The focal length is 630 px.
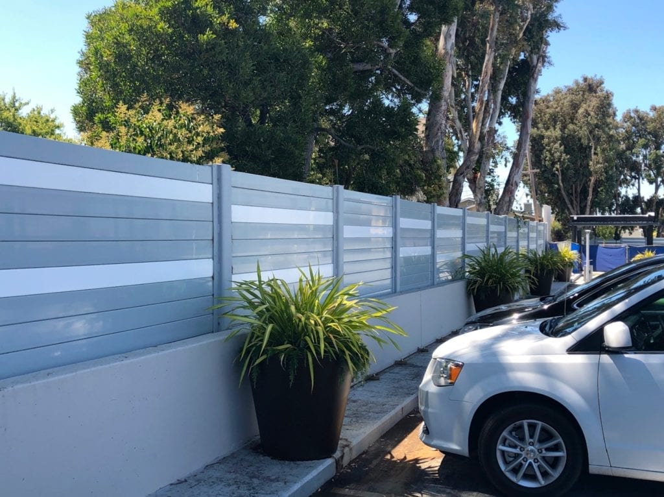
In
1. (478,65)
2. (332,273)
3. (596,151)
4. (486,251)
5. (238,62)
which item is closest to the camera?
(332,273)

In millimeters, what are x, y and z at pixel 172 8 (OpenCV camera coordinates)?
(-3003, -4532, 11836)

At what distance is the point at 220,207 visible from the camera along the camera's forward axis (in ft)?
17.3

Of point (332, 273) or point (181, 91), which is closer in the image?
point (332, 273)

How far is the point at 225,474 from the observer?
4.68m

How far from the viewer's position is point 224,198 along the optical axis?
5273 mm

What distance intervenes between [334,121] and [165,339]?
12101mm

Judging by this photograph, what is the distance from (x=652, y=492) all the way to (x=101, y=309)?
13.5 ft

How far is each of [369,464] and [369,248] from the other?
3686 millimetres

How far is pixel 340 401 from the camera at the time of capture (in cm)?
499

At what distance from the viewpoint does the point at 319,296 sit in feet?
17.5

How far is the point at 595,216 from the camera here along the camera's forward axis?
2459 cm

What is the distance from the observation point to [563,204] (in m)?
50.0

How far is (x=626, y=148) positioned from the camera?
5481 cm

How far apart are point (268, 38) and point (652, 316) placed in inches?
405

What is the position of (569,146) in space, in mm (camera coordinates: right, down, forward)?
(18158, -7754, 47938)

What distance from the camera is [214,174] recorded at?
5238 mm

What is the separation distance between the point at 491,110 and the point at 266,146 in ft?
44.4

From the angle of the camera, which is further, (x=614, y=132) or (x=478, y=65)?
(x=614, y=132)

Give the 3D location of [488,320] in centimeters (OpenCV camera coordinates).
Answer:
(207, 96, 830)

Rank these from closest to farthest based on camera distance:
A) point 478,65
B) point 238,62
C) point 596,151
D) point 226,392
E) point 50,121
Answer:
point 226,392 < point 238,62 < point 478,65 < point 50,121 < point 596,151

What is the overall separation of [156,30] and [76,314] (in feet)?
30.3
